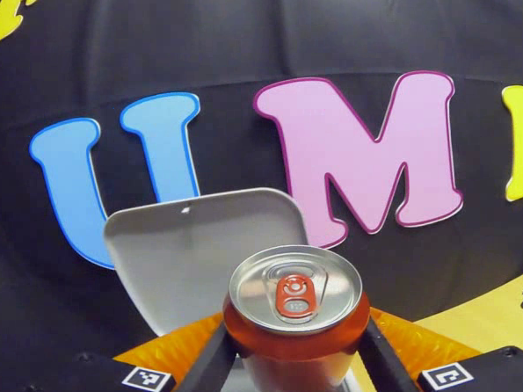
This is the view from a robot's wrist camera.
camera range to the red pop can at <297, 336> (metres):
0.095
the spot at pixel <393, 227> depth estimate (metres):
0.460
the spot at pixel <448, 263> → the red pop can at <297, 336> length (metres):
0.564
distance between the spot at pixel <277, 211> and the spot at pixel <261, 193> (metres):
0.023
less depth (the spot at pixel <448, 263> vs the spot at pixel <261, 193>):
spot at pixel <261, 193>
